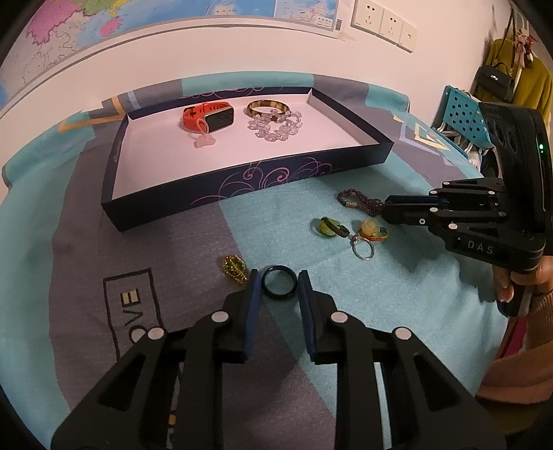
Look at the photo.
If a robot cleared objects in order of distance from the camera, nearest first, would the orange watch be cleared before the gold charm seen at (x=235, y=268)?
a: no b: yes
a
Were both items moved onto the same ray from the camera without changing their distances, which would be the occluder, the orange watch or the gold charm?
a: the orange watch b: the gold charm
b
